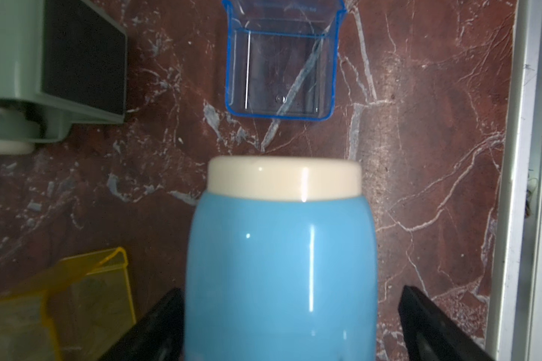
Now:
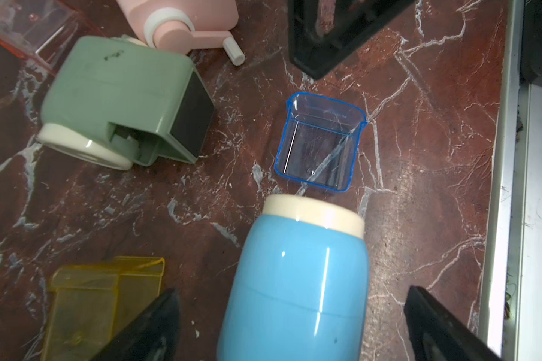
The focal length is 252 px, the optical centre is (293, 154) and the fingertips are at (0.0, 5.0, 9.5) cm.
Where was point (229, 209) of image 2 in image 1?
[186, 171]
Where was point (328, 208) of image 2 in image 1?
[303, 167]
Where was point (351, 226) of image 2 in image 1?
[342, 186]
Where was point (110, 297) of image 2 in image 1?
[42, 330]
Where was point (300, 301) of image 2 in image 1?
[282, 326]
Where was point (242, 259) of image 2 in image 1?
[188, 273]
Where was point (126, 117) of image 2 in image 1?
out of view
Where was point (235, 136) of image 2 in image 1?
[169, 72]
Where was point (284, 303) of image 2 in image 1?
[258, 335]
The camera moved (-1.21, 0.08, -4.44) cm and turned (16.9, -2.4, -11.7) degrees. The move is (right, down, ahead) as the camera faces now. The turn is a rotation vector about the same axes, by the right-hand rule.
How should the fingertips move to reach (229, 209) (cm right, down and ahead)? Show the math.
Same point in image 1: (186, 171)
Lens distortion: small
Corrected for the turn = (186, 171) rotated by (-16.9, 2.4, 11.7) degrees = (184, 225)
Shift in x = 184 - 229 = -45 px
Pixels from centre = 184 - 293 = -109 px
Depth = (focal length × move right - pixels from centre × move ahead) / shift = (252 × (-1.21) - (-109) × (-4.44)) / (-45) = (-304.92 - 483.96) / (-45) = -788.88 / (-45) = 17.5 cm
Right of the camera ≈ -4.5 cm
Down from the camera ≈ 3.6 cm
From the fingertips = (right, down, depth) - fingertips = (-4.5, 3.6, 17.5) - (0.0, 5.0, 9.5) = (-4.5, -1.4, 8.0) cm
Is that point where the fingertips would close? no
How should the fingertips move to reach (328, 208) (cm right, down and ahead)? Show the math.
Same point in image 1: (303, 167)
Lens distortion: small, but non-square pixels can throw off triangulation
Depth ≈ 10.2 cm
Right of the camera ≈ 1.4 cm
Down from the camera ≈ 2.0 cm
From the fingertips = (right, down, depth) - fingertips = (1.4, 2.0, 10.2) - (0.0, 5.0, 9.5) = (1.4, -3.0, 0.7) cm
Is that point where the fingertips would close? no
